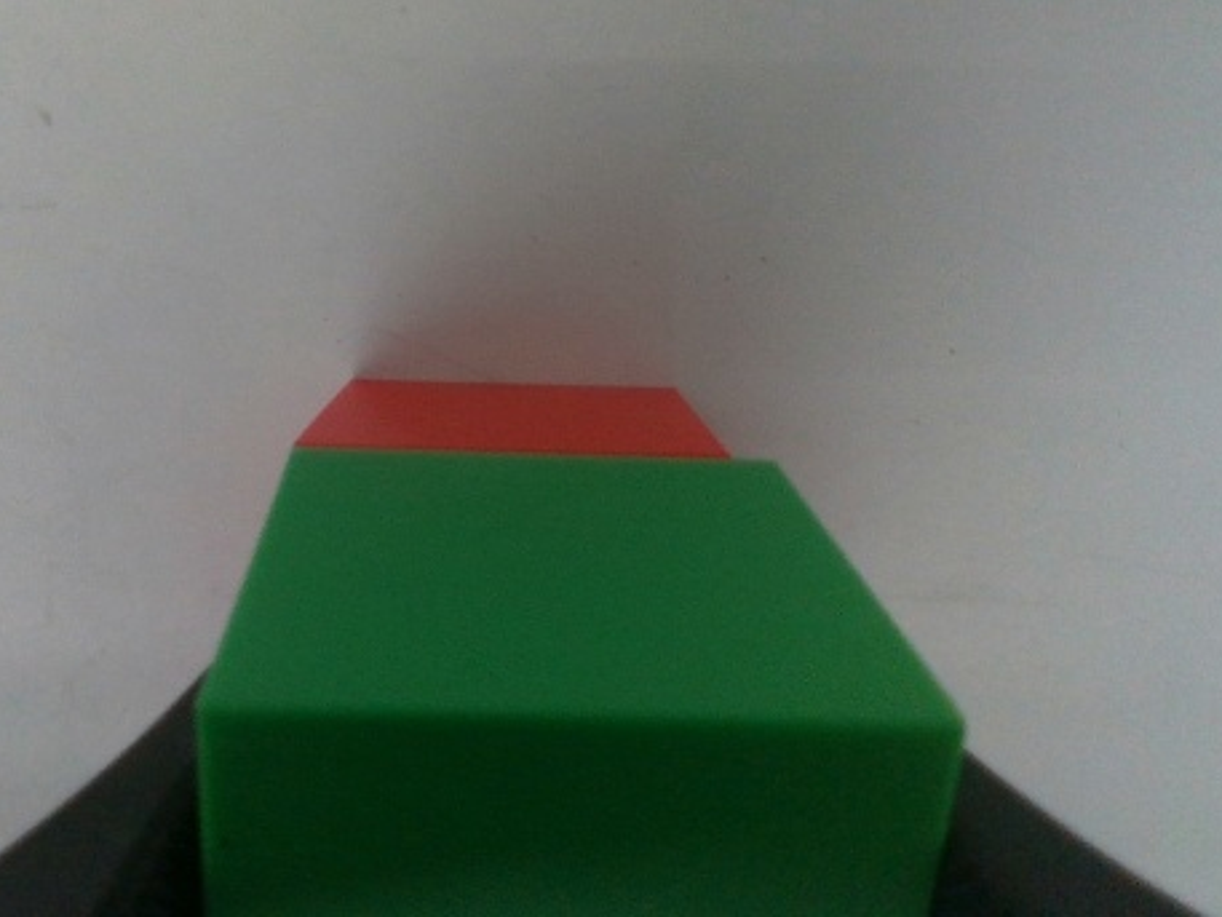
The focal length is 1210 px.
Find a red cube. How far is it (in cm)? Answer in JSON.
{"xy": [514, 421], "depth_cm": 15.9}
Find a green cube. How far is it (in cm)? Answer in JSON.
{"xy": [573, 656], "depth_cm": 9.9}
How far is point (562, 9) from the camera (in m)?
0.160
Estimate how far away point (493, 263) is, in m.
0.168
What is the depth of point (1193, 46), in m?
0.159
